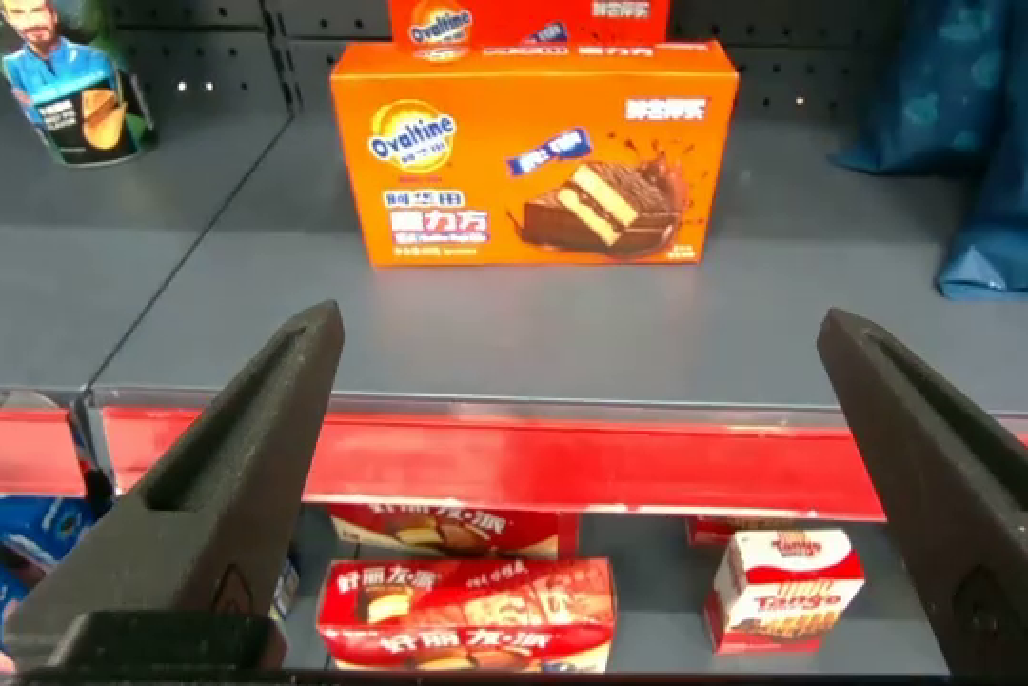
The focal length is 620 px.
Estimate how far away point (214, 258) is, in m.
0.339
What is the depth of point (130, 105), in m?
0.409
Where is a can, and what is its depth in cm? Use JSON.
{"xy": [46, 37], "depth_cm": 36.2}
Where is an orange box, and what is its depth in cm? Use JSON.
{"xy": [533, 153], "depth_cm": 28.9}
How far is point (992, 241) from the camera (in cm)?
32.4
